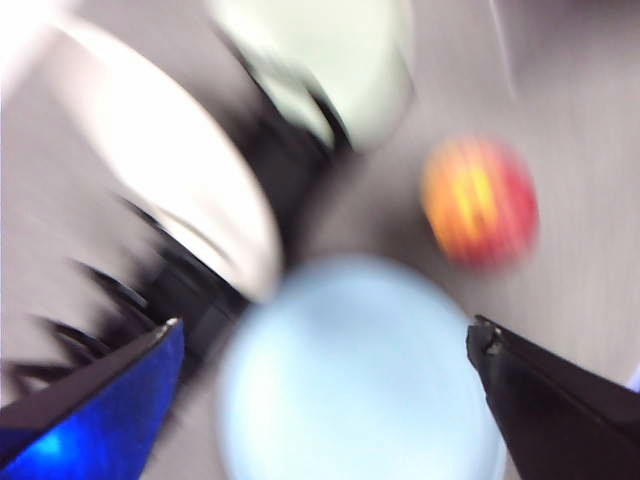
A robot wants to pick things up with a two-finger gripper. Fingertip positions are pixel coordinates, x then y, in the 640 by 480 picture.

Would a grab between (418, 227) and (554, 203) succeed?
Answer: Yes

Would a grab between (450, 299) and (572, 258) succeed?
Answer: No

